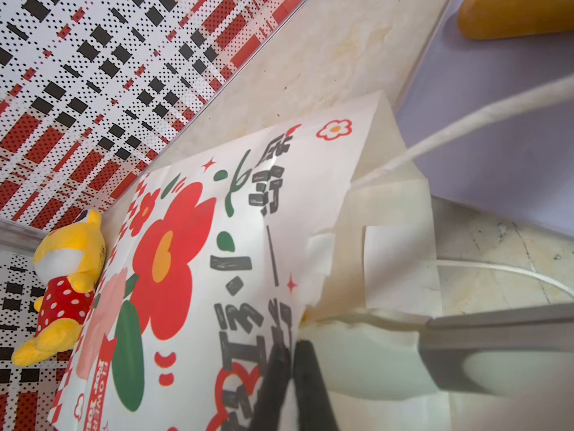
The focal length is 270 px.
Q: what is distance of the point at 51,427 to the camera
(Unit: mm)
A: 396 mm or so.
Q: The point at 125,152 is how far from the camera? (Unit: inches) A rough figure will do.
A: 21 in from the camera.
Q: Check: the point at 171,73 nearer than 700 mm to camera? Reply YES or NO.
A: YES.
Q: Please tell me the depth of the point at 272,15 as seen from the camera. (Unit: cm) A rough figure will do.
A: 53 cm, roughly.
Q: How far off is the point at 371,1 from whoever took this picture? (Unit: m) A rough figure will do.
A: Close to 0.39 m.
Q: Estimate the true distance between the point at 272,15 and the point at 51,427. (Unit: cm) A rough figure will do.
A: ~72 cm
